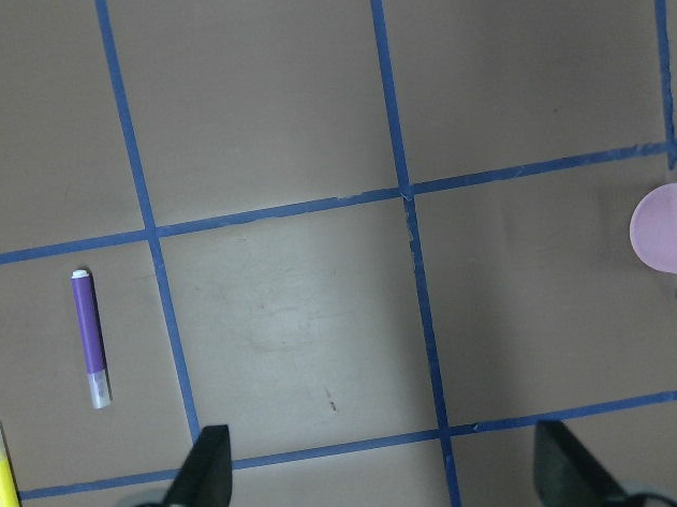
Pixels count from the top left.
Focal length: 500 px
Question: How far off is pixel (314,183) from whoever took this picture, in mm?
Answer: 454

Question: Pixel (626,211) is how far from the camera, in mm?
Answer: 447

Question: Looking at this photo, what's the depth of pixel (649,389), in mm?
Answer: 470

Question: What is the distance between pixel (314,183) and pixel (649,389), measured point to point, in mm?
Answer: 371

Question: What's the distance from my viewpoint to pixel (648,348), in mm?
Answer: 464

